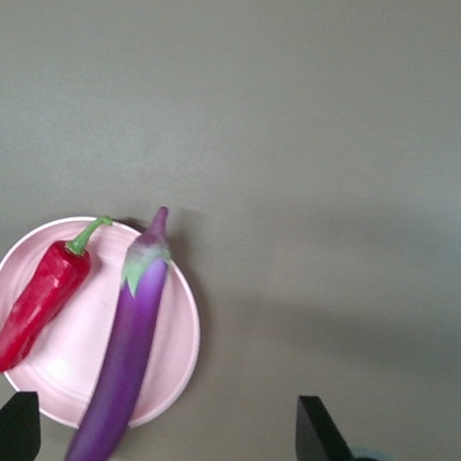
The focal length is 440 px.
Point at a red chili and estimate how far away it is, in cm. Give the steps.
Pixel: (63, 267)
Endpoints: (30, 280), (65, 303)
Size in pixels = √((65 - 30)² + (303 - 280)²) = 42 px
True size ≈ 3.6 cm
Distance from the camera = focal length × true size / size in pixels = 440 × 3.6 / 42 = 37.7 cm
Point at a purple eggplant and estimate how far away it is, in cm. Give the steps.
Pixel: (104, 425)
Endpoints: (108, 343), (148, 355)
Size in pixels = √((148 - 108)² + (355 - 343)²) = 42 px
True size ≈ 3.3 cm
Distance from the camera = focal length × true size / size in pixels = 440 × 3.3 / 42 = 34.6 cm
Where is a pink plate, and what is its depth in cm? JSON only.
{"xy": [61, 366], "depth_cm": 41.9}
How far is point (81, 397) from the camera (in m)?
0.416
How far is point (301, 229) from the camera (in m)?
0.374
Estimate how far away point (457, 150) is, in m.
0.347
